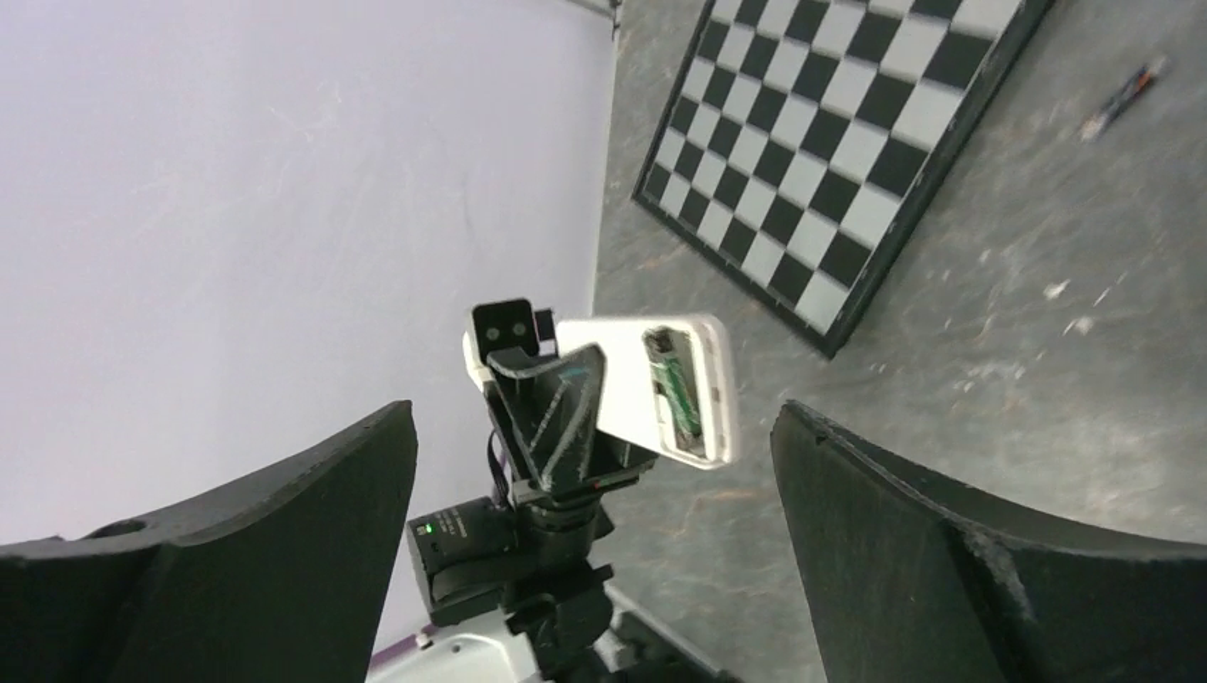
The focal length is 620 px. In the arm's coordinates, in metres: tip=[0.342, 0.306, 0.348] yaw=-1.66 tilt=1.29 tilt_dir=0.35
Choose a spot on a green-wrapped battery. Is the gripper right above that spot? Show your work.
Green-wrapped battery: at (672, 383)
Going straight down, the gripper lands at: (1099, 430)
Error right in the image ≈ -0.045 m
Error up in the image ≈ 0.015 m
Image right, in the arm's axes = (cos(yaw), sin(yaw)) = (cos(-1.66), sin(-1.66)) = (-0.089, -0.996)
Image up, in the arm's axes = (-sin(yaw), cos(yaw)) = (0.996, -0.089)
Move = error right × image right + error up × image up = -0.045 × (-0.089, -0.996) + 0.015 × (0.996, -0.089) = (0.019, 0.043) m
Target = tip + move = (0.342, 0.306) + (0.019, 0.043) = (0.361, 0.349) m
Length of the move = √(0.019² + 0.043²) = 0.047 m
Lined up (within 0.02 m)? 0.047 ≥ 0.02, so no
